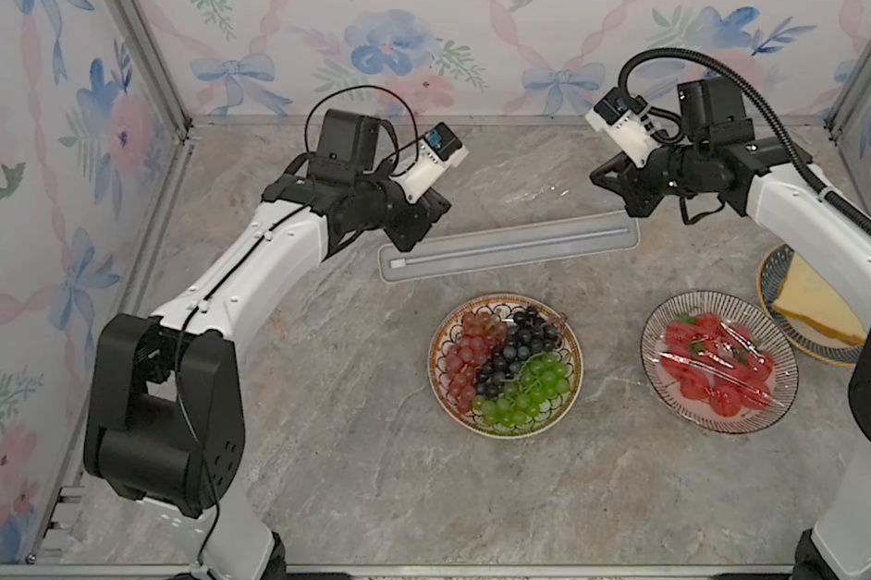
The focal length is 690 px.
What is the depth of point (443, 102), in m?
1.242
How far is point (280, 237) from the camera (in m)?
0.587
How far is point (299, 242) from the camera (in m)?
0.594
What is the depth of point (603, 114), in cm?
81.4
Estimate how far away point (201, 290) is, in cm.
52.3
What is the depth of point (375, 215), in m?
0.759
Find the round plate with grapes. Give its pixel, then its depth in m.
(498, 358), 0.904 m
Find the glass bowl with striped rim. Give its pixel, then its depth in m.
(720, 340), 0.954 m
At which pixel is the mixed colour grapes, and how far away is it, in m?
(497, 358), 0.902 m
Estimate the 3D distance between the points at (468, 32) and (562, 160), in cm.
26.8
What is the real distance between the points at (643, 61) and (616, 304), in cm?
43.4
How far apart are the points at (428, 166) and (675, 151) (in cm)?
28.2
